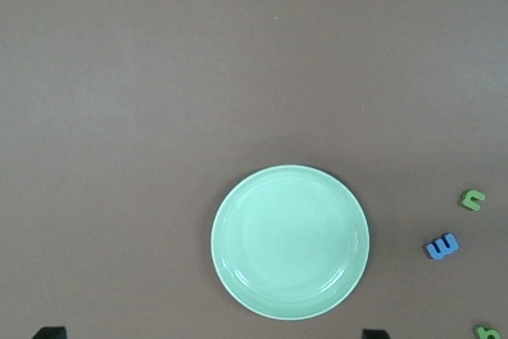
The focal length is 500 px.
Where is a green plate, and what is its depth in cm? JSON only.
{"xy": [290, 231], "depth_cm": 64.9}
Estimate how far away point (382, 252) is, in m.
0.653
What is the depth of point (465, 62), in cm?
63.0
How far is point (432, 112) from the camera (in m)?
0.637
